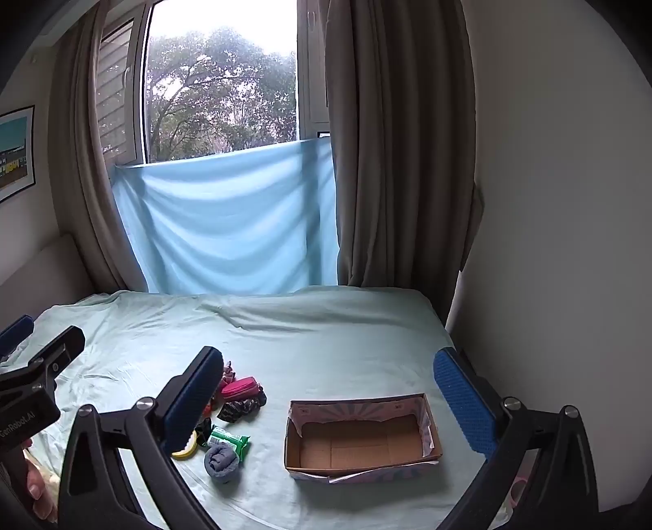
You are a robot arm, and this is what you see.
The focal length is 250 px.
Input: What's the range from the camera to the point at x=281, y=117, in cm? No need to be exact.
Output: Close to 91 centimeters.
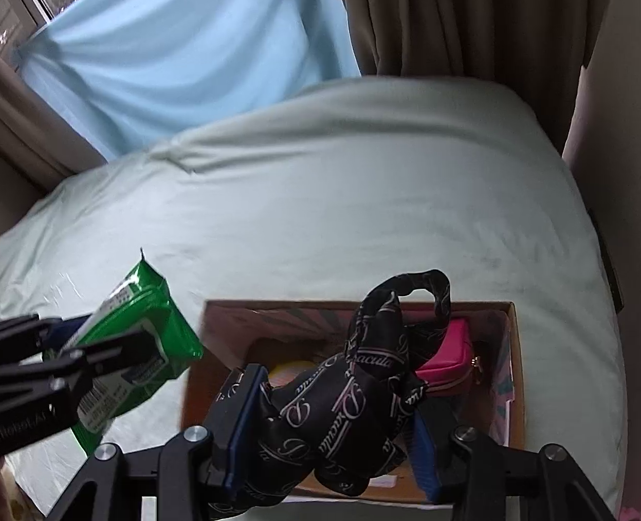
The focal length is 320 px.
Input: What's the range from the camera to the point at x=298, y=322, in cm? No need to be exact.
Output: Close to 30 centimeters.
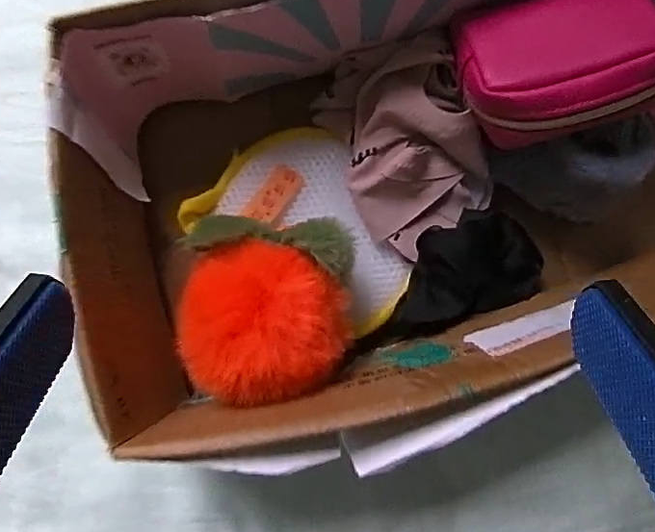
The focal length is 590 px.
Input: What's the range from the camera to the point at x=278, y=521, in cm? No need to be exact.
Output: Close to 27 centimeters.
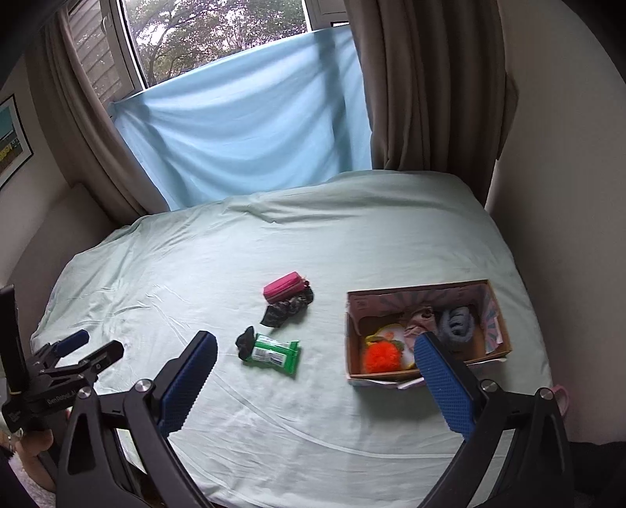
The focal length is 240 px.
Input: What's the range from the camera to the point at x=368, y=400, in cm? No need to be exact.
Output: Close to 38 centimeters.
